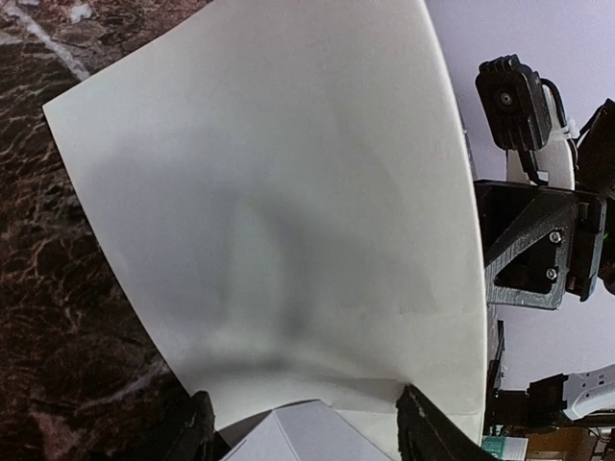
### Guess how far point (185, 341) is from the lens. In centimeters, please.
9 centimeters, roughly.

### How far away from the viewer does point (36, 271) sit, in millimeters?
64 millimeters from the camera.

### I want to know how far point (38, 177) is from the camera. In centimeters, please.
Roughly 7 centimeters from the viewpoint.

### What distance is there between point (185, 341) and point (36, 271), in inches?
Somewhere around 2 inches.

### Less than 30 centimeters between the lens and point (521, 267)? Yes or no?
Yes

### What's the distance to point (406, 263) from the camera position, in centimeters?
Estimated at 9 centimeters.

